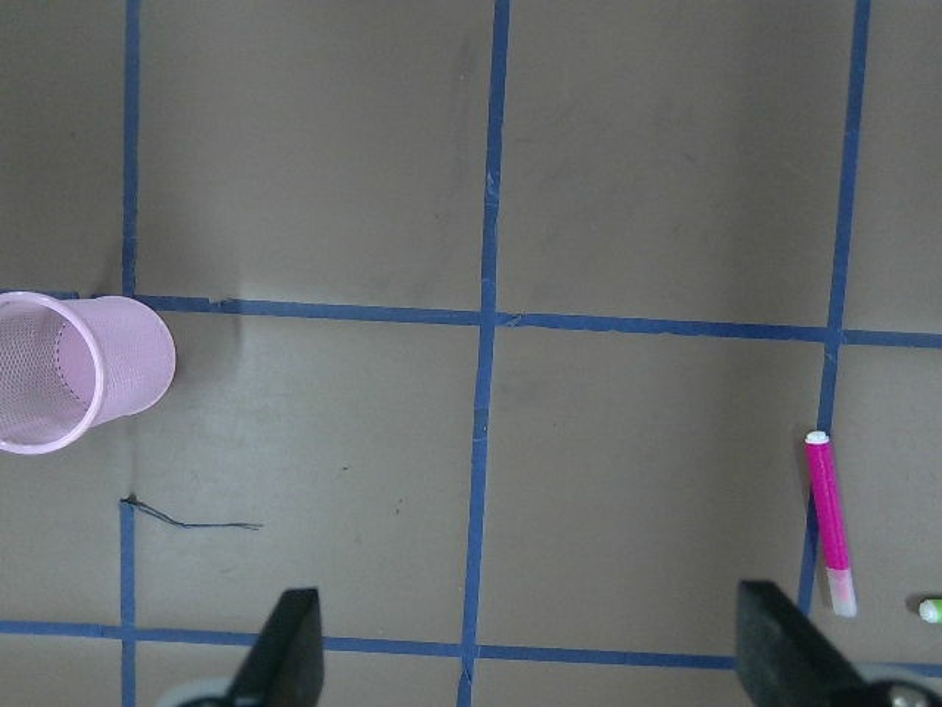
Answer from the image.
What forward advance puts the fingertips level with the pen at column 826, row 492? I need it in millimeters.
Approx. 306 millimeters.

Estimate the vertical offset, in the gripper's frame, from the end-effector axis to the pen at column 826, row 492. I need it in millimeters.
Down 72 millimeters.

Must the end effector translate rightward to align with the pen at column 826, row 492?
yes

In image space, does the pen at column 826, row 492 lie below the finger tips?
No.

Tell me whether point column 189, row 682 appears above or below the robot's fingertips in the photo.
Below.

